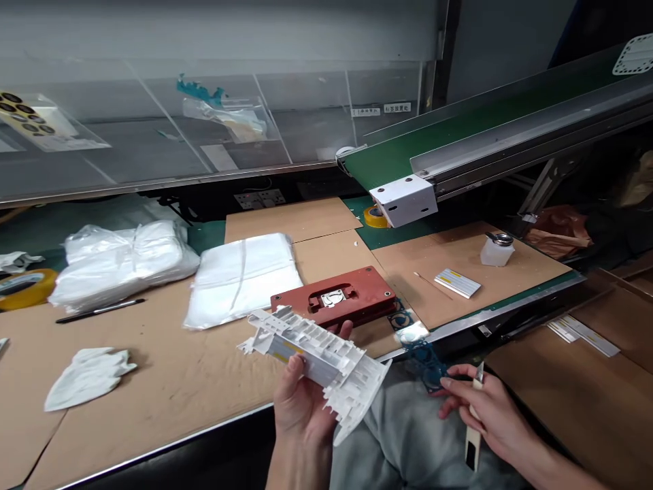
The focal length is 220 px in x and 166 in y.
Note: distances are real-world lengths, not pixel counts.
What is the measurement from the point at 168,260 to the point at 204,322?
0.238 m

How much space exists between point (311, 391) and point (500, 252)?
18.39 inches

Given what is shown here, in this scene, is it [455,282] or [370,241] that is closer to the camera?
[455,282]

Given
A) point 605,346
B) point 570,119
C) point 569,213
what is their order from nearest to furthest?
point 570,119 < point 605,346 < point 569,213

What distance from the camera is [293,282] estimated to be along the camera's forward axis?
0.545 meters

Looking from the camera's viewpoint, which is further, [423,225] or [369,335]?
[423,225]

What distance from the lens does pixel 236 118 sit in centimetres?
60.9

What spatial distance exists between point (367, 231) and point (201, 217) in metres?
0.901

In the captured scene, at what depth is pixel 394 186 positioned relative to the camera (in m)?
0.392

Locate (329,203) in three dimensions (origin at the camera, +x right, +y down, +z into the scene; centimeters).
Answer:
(1.5, -20.6, 84.8)

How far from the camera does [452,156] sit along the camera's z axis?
0.372 meters

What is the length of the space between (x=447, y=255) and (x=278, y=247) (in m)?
0.458

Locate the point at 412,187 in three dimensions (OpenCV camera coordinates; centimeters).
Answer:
(14.9, -13.6, 36.2)

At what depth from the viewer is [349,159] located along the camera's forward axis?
650 millimetres

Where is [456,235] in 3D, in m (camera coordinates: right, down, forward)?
(0.375, -0.037, 0.564)

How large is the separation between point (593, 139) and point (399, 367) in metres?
0.742

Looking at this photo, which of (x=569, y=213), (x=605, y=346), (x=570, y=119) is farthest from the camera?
(x=569, y=213)

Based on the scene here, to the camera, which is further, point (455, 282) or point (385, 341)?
point (455, 282)

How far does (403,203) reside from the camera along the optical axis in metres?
0.370

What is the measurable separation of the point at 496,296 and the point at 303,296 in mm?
389

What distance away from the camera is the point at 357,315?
0.382 m

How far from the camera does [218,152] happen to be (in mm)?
691

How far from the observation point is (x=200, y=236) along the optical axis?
0.835 meters
